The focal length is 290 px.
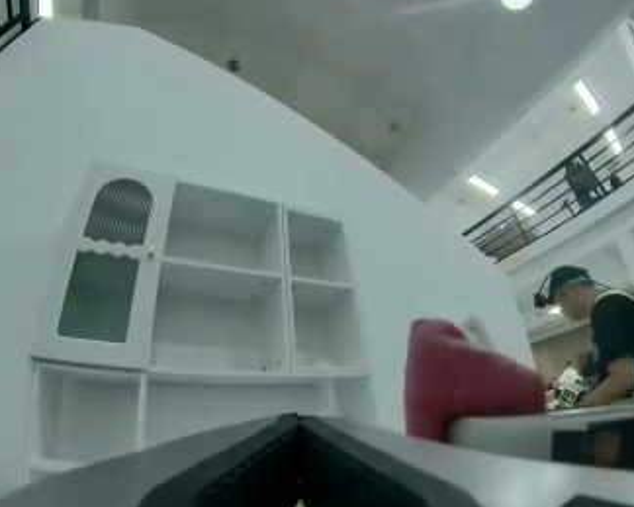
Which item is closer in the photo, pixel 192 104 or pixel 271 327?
pixel 271 327

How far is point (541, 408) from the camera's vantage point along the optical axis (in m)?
0.121

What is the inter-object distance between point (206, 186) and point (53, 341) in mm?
704

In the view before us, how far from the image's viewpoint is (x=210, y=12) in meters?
3.503

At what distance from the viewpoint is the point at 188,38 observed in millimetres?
3758

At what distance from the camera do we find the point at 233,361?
3.315 ft

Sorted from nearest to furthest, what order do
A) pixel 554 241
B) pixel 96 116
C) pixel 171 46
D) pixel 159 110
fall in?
pixel 96 116 → pixel 159 110 → pixel 171 46 → pixel 554 241

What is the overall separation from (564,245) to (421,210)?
2767 millimetres

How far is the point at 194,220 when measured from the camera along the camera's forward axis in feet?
3.827

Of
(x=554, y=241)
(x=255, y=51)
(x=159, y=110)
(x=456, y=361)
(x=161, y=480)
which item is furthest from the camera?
(x=255, y=51)

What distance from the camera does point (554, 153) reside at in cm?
434.3

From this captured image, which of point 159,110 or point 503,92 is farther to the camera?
point 503,92

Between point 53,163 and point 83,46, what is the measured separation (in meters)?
1.302

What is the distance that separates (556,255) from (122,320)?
4647 mm

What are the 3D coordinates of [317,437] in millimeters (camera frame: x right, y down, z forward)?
(1, 64, 93)

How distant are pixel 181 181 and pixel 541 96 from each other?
5706 mm

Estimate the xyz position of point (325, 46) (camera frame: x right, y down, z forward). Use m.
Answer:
(0.173, -3.126, 3.963)

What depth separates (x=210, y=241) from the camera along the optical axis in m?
1.198

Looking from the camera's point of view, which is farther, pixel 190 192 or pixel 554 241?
pixel 554 241

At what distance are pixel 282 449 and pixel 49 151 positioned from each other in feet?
5.442

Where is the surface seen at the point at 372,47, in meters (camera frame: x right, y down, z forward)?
(0.873, -3.090, 3.953)

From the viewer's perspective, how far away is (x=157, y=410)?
81.6cm

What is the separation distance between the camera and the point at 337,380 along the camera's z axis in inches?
44.33
